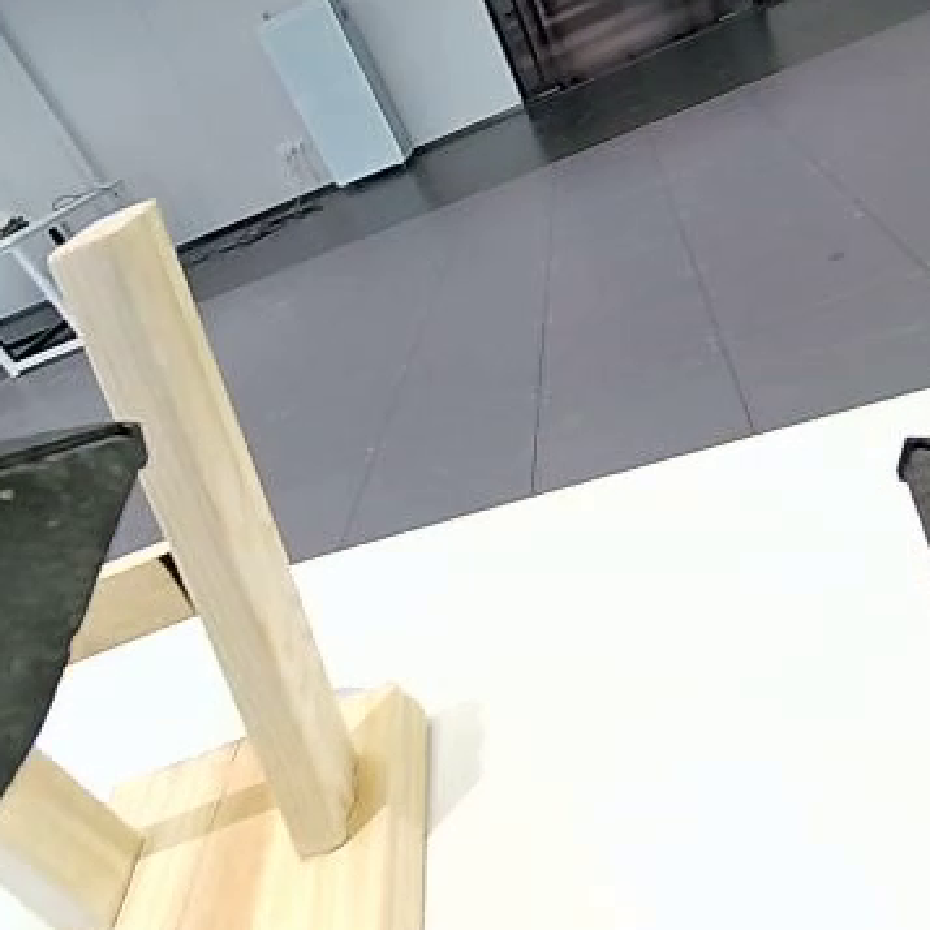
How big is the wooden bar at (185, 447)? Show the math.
Actual span ≈ 21.2 cm
Opposite edges: (99, 222), (337, 842)
Span in the image = √((337 − 99)² + (842 − 222)²) = 664 px
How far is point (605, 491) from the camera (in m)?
0.412
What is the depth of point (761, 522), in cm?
35.1
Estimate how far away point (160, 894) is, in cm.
28.2
